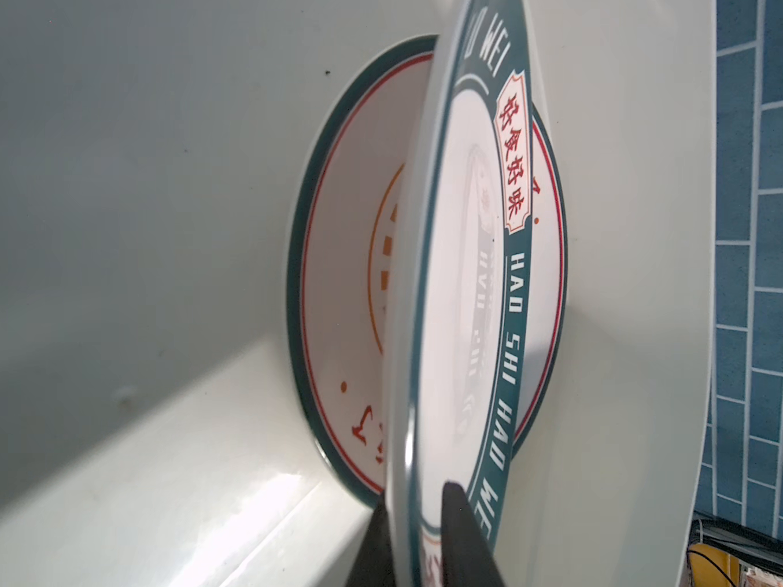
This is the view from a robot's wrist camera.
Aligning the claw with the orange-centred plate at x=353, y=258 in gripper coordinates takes 2.1 centimeters to the left and 3.2 centimeters up.
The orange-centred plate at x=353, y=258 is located 7.4 centimeters from the end effector's fingertips.
